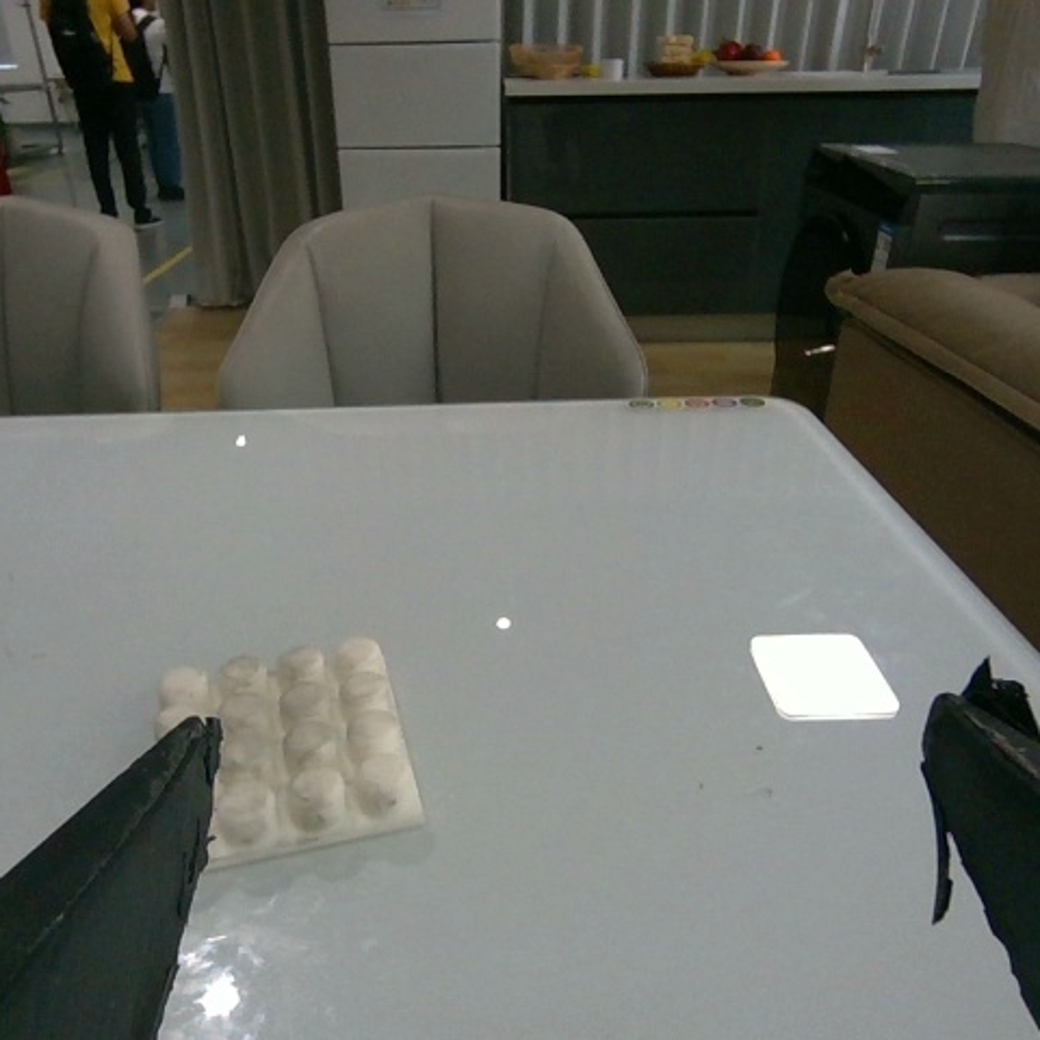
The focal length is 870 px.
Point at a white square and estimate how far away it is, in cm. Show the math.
Position in the image: (820, 677)
Edge pixels: (764, 678), (881, 675)
Size in pixels = sqrt((881 - 764)^2 + (678 - 675)^2) = 117 px
True size: about 7.1 cm
Distance from the camera = focal length * true size / size in pixels = 870 * 7.1 / 117 = 52.8 cm
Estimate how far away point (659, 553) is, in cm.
63.8
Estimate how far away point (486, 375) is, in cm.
103.3
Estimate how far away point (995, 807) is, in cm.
8.7
